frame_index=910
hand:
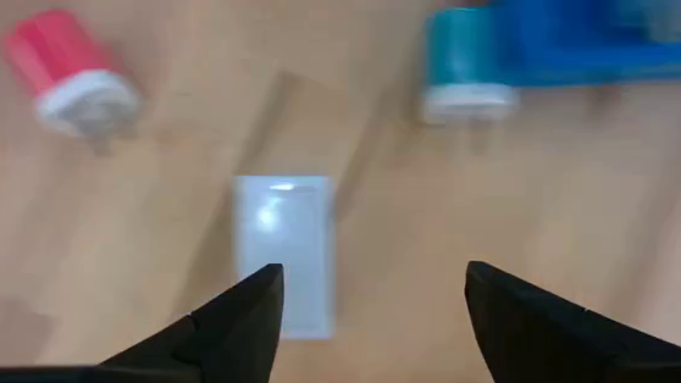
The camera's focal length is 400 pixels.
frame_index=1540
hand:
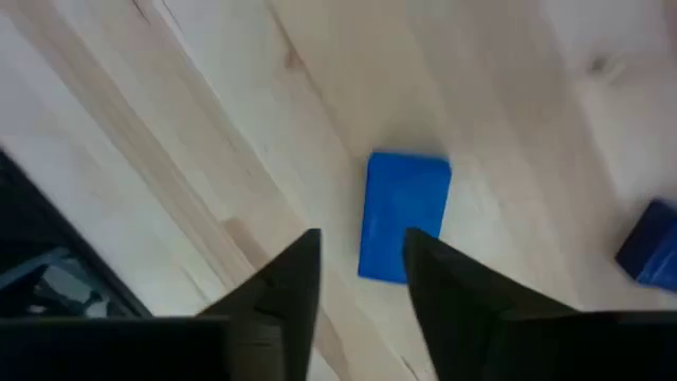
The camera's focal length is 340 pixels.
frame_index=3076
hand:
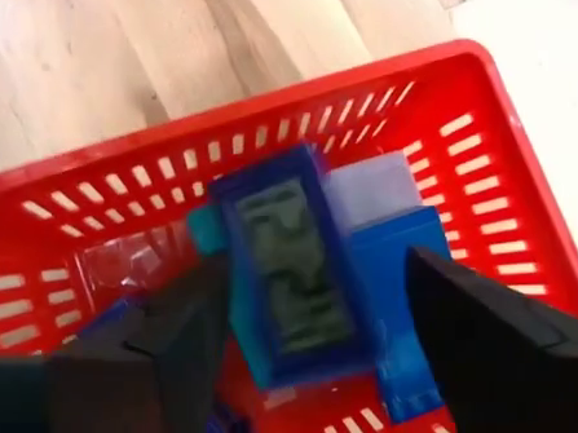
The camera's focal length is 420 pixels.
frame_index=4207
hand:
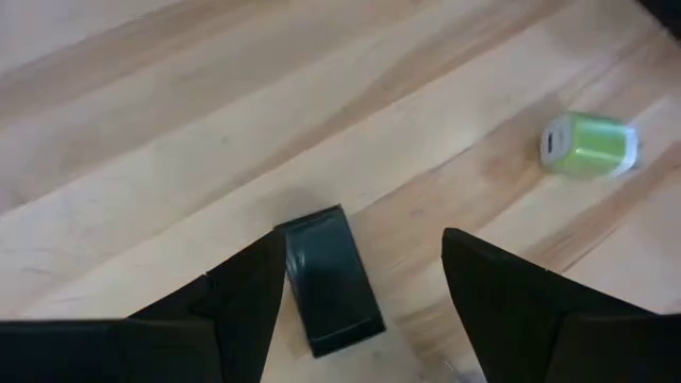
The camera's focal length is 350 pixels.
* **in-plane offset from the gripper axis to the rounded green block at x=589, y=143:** right: 12.2 centimeters, up: 1.3 centimeters
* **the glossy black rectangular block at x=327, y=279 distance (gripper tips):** 5.5 centimeters
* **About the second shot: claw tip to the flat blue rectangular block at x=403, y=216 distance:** 5.2 centimeters
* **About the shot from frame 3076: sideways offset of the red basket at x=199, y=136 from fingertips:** left: 3.3 centimeters
